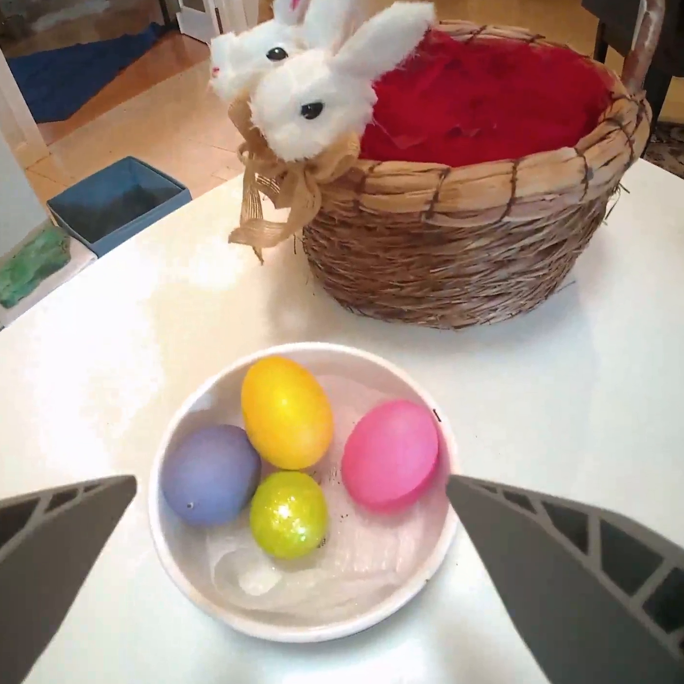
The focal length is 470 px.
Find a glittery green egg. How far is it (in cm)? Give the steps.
Pixel: (287, 514)
Opposite edges: (289, 470), (289, 560)
Size in pixels = 560 - 470 = 90 px
Actual size ~ 3.7 cm
Distance = focal length * actual size / size in pixels = 470 * 3.7 / 90 = 19.3 cm
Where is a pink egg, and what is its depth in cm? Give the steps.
Pixel: (390, 453)
Opposite edges: (383, 515), (399, 398)
Size in pixels = sqrt((399 - 383)**2 + (515 - 398)**2) = 118 px
Actual size ~ 5.2 cm
Distance = focal length * actual size / size in pixels = 470 * 5.2 / 118 = 20.7 cm
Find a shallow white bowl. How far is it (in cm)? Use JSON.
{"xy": [297, 614], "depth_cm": 17.8}
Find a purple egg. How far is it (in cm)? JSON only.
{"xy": [210, 474], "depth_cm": 20.1}
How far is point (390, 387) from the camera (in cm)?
23.0
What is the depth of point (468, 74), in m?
0.30
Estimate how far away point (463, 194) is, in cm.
20.6
